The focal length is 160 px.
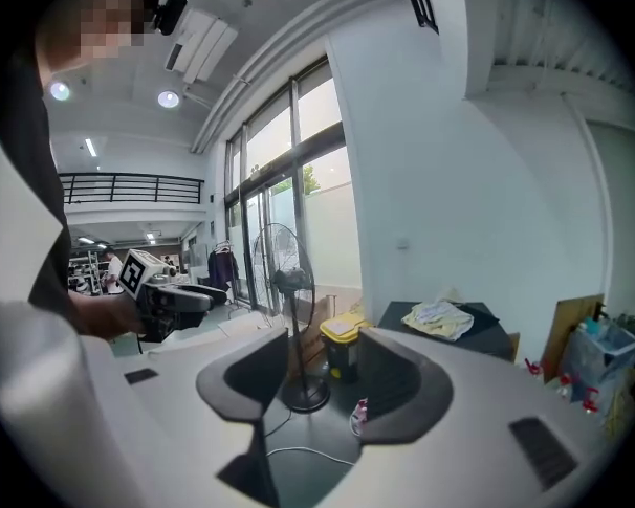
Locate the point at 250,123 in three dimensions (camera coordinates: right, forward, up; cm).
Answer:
(-155.7, 285.6, 301.5)

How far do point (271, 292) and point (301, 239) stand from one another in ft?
3.756

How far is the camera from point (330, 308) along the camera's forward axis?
69.17 inches

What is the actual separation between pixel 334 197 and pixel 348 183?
235 mm

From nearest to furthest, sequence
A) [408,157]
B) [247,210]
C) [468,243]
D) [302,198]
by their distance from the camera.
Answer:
[468,243], [408,157], [302,198], [247,210]

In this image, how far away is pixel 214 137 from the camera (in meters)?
3.245

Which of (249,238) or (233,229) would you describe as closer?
(249,238)

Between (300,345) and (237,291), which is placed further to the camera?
(237,291)

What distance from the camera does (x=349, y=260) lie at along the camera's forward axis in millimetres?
1826

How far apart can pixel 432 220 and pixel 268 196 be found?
246.2 centimetres

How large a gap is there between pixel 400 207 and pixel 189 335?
11.190 ft

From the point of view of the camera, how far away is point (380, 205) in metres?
1.226

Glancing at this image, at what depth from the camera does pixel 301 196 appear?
2122mm

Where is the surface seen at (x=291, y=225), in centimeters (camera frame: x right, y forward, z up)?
(-38.3, 230.7, 42.1)

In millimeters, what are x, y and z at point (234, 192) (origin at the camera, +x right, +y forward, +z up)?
(-1896, 3214, 1395)

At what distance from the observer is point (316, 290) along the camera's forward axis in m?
2.184

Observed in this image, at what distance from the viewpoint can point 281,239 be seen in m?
2.463

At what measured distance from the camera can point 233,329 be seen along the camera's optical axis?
230.8cm

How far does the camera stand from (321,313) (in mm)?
1649

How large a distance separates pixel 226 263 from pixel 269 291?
3.809ft

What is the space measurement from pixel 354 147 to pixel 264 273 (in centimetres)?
234.4

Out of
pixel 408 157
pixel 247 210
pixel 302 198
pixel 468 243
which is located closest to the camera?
pixel 468 243

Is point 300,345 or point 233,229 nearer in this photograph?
point 300,345
